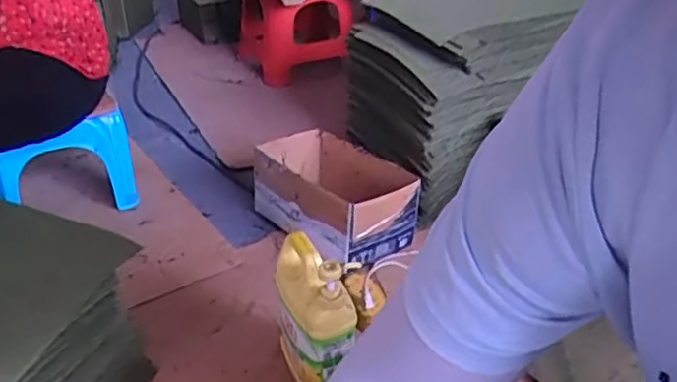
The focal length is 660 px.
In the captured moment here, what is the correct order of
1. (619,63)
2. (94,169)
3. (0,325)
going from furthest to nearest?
(94,169) → (0,325) → (619,63)

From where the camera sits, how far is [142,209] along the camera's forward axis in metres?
1.338

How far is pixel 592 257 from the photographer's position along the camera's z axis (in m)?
0.279

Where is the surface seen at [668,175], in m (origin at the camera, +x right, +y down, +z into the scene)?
(0.121, -0.006, 0.243)

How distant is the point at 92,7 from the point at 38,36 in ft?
0.393

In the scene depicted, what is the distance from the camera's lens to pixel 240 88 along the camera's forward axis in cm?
186.1

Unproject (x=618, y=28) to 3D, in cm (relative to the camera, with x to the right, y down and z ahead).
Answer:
(10.8, -6.3, 25.5)

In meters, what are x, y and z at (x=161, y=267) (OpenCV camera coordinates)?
(-0.317, 0.137, 1.187)

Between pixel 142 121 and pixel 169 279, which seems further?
pixel 142 121

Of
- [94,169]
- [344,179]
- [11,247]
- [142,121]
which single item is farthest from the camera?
[142,121]

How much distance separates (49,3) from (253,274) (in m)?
0.575

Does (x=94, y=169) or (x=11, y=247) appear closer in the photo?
(x=11, y=247)

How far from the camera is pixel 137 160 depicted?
1.472 m

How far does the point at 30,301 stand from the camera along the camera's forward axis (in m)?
0.803

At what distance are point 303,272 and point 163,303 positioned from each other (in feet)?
1.080

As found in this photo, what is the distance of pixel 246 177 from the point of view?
4.677 ft

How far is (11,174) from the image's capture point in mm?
1218

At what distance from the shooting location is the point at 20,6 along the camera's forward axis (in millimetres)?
1082

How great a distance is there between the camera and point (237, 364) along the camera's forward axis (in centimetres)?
98.7

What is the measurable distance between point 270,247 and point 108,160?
0.368m

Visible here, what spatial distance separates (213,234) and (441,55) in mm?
542

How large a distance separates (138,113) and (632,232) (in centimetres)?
159.5

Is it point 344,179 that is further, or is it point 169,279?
point 344,179
